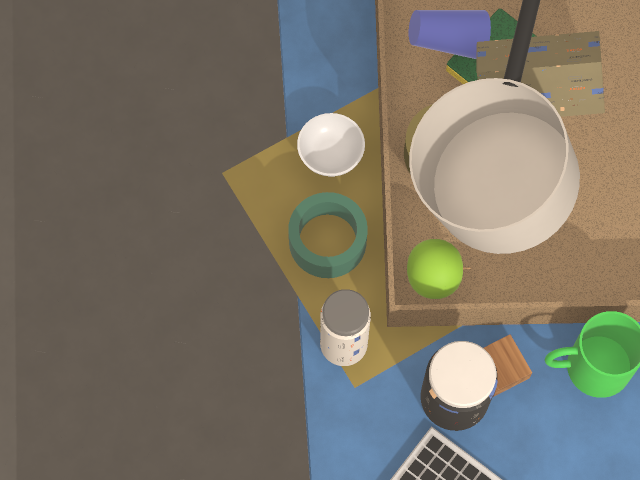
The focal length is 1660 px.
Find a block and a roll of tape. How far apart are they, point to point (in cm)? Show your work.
Block: at (508, 364), depth ≈ 212.4 cm
Roll of tape: at (334, 208), depth ≈ 219.6 cm
Gap in the image plane ≈ 30.0 cm
Depth gap = 219.6 - 212.4 = 7.2 cm
Total distance = √(gap in the image plane² + depth gap²) = √(30.0² + 7.2²) = 30.9 cm
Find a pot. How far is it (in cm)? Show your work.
Position in the image: (497, 158)
Edge pixels: (410, 152), (559, 116)
Size in the image = √((559 - 410)² + (152 - 116)²) = 153 px
Real size ≈ 19.2 cm
Distance from the camera = focal length × real size / size in the image = 1660 × 19.2 / 153 = 208.3 cm
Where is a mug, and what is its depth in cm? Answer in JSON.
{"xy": [604, 351], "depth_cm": 215.6}
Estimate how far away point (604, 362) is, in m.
2.15
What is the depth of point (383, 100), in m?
2.20
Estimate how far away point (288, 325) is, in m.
2.85
